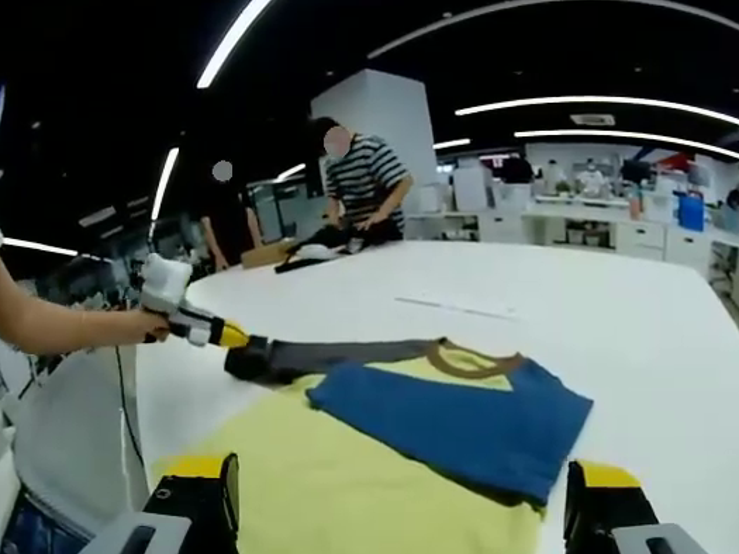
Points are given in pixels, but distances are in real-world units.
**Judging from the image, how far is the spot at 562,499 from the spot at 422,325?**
Just about 37.2cm.

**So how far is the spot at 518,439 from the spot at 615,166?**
Just about 634.4cm.

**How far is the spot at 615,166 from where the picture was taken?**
It's 400.1cm away.

